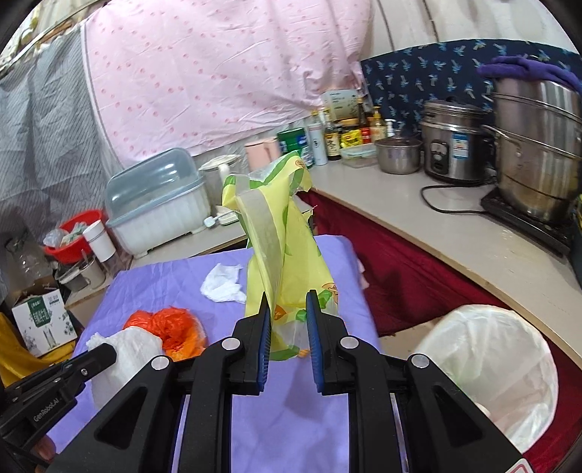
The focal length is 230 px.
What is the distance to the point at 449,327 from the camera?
25.9cm

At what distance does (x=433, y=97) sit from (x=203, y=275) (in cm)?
108.0

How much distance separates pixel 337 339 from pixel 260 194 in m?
0.098

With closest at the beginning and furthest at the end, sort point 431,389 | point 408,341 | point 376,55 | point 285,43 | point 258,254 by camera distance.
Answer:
1. point 431,389
2. point 258,254
3. point 408,341
4. point 285,43
5. point 376,55

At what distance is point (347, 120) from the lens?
1.038 metres

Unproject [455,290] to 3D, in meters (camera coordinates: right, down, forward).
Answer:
(0.361, 0.117, 0.407)

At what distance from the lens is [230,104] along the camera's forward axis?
2.777 feet

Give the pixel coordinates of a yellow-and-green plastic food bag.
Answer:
[285,238]

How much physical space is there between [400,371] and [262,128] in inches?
41.66

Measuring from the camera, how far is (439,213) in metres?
0.482

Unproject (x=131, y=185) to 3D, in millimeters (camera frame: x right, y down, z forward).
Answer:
(-570, -185, 676)

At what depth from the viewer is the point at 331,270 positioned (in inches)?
18.23

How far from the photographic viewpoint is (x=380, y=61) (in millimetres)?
835

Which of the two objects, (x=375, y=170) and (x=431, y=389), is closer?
(x=431, y=389)

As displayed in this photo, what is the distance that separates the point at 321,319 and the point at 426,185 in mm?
700

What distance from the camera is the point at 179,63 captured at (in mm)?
659

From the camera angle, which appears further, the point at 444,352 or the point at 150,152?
the point at 150,152

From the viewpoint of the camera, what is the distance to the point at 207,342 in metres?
0.354
